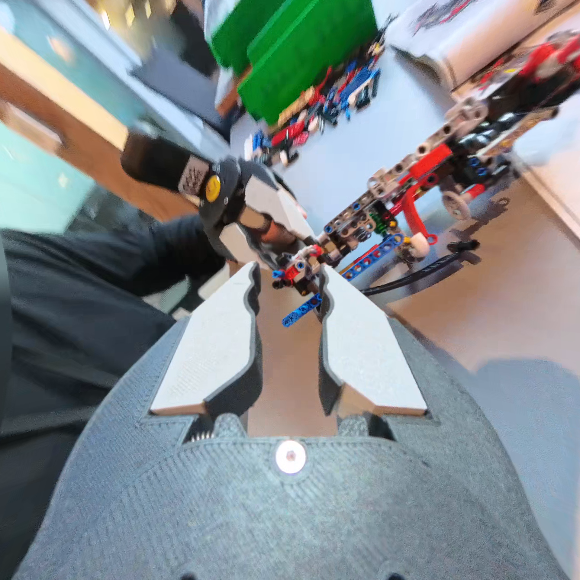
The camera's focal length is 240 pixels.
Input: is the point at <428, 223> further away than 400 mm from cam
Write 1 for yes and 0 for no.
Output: 0
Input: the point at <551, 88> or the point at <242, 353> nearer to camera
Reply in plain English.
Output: Should be the point at <242, 353>.
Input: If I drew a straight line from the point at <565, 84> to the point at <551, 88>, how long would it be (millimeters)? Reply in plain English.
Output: ~5 mm
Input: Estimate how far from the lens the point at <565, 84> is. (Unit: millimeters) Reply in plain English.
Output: Its depth is about 133 mm.
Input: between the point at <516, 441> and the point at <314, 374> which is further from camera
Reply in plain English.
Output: The point at <314, 374> is further away.
